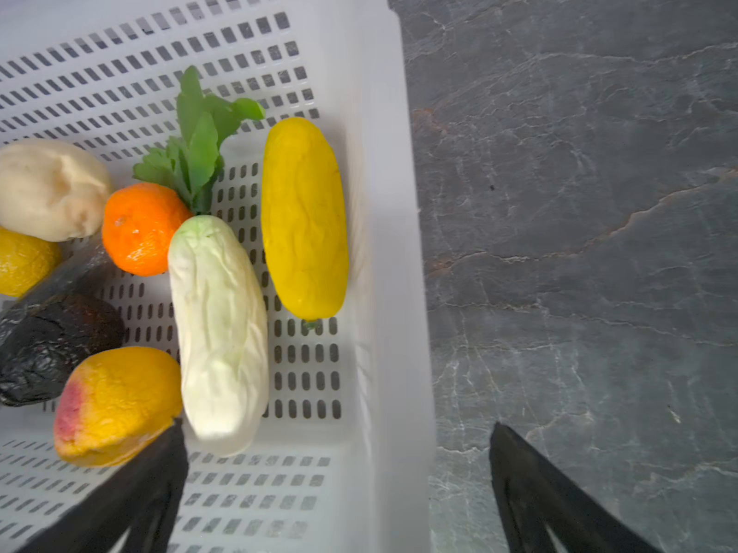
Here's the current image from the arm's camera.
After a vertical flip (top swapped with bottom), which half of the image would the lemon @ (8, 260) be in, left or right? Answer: left
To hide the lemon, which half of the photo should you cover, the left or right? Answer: left
